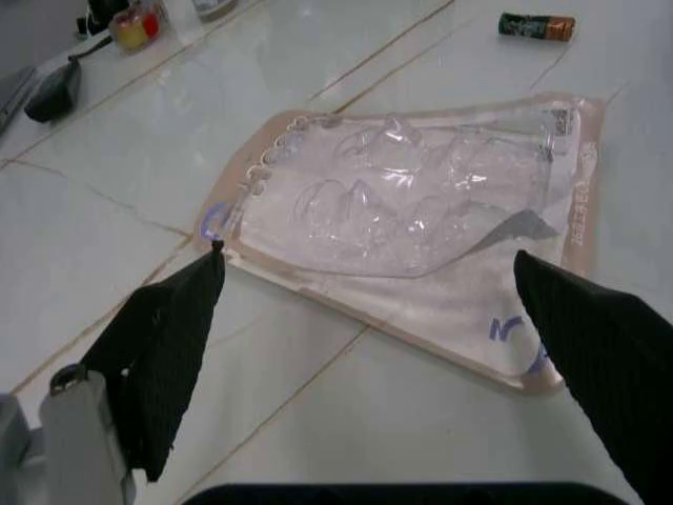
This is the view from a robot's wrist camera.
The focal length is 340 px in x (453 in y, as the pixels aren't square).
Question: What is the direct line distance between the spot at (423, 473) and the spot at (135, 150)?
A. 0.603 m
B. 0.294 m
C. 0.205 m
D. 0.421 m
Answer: B

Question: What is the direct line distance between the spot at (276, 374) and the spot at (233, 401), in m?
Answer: 0.019 m

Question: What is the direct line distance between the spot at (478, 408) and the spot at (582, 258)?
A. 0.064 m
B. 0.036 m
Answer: A

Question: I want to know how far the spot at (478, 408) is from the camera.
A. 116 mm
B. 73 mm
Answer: A

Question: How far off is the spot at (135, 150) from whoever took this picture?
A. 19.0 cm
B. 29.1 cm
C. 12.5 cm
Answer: B

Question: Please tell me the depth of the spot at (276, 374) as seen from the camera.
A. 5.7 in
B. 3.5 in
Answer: A

